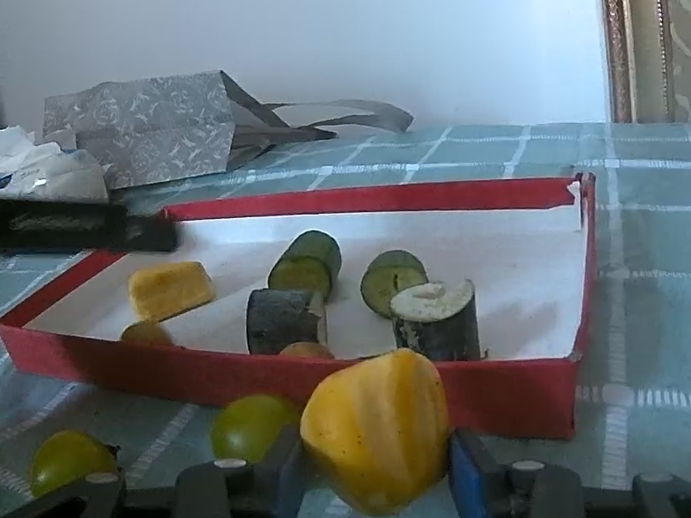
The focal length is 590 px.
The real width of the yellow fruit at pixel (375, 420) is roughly 32 mm.
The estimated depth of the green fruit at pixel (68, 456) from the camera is 181 mm.
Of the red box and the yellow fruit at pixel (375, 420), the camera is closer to the yellow fruit.
